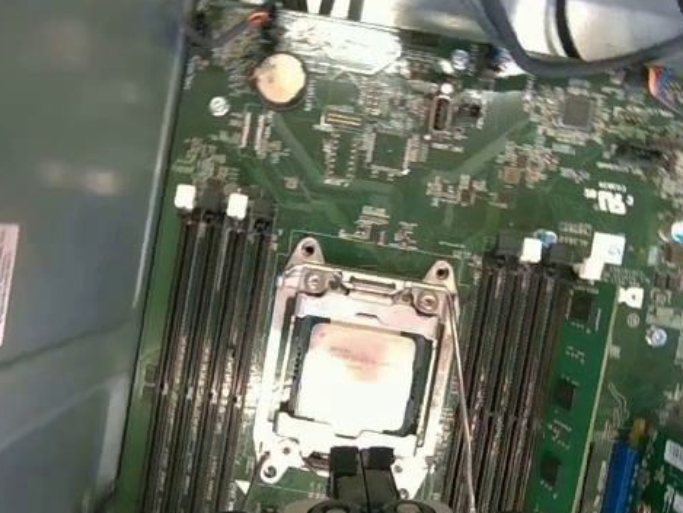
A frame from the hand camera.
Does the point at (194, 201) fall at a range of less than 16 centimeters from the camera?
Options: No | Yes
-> No
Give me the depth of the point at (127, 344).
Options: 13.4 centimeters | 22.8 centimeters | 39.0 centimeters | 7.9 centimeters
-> 22.8 centimeters
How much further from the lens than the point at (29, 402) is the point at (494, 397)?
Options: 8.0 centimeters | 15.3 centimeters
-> 8.0 centimeters
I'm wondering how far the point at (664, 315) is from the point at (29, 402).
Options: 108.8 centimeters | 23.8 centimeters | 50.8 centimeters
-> 23.8 centimeters
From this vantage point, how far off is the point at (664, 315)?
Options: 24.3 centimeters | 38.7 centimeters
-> 24.3 centimeters
